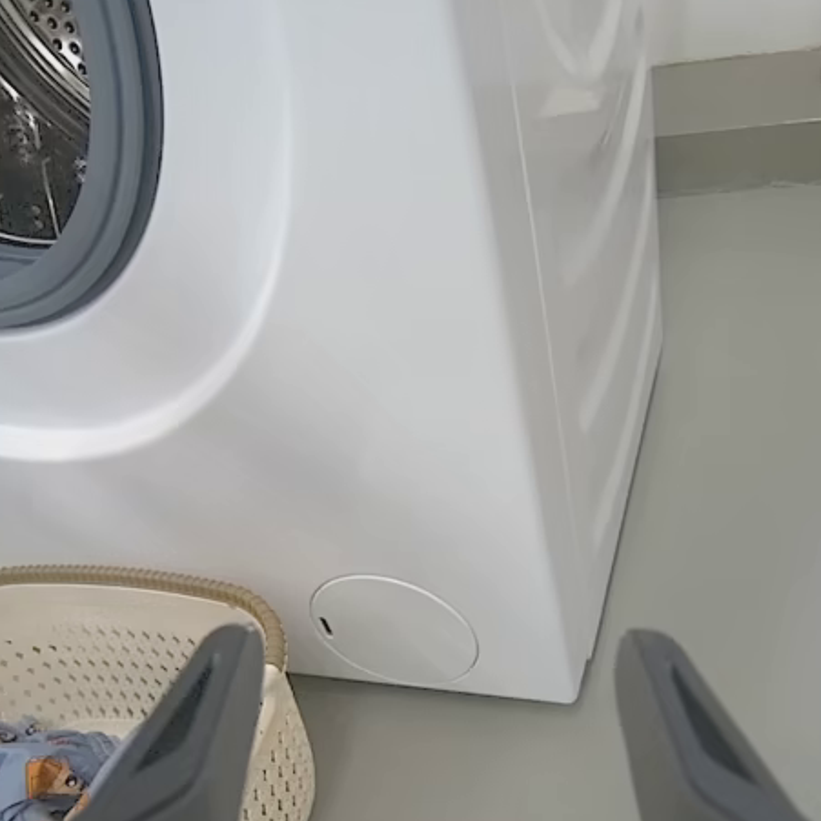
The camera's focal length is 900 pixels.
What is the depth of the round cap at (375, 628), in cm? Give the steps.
Physical size ≈ 10.5 cm
Opposite edges: (309, 620), (477, 641)
Apparent size = √((477 − 309)² + (641 − 620)²) = 169 px
Depth = focal length × physical size / apparent size = 900 × 10.5 / 169 = 55.9 cm
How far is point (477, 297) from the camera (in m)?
0.36
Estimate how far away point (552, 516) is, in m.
0.45
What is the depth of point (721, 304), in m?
0.85
